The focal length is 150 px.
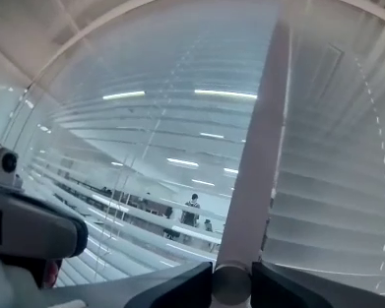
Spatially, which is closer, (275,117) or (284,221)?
(284,221)

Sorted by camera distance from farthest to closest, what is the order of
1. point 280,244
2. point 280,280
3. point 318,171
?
1. point 318,171
2. point 280,244
3. point 280,280

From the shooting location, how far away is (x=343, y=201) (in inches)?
3.97

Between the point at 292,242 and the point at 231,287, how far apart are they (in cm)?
7.3

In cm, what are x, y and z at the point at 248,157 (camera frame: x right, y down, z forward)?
(5.0, 0.1, 12.9)

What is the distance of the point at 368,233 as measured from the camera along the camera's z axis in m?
0.07

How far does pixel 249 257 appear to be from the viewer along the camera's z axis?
9.2cm

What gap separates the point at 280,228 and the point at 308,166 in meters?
0.08

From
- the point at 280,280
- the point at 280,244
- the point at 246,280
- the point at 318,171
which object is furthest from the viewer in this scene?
the point at 318,171

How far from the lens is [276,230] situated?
0.365 feet

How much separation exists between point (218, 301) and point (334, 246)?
4.96 inches

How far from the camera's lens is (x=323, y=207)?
4.19 inches

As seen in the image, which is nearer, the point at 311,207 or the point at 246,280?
the point at 246,280

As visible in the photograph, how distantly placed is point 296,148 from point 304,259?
0.418 ft

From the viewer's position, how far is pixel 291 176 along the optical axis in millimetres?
140

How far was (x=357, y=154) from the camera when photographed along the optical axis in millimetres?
117

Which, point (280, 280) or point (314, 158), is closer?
point (280, 280)

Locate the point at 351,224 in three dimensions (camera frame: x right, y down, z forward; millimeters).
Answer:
(162, 65, 87)

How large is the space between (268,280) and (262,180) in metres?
0.08

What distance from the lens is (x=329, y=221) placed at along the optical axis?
97 mm

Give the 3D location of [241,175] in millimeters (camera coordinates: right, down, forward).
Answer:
(42, 18, 123)

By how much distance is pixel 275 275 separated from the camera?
0.06m

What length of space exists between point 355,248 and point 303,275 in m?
0.11
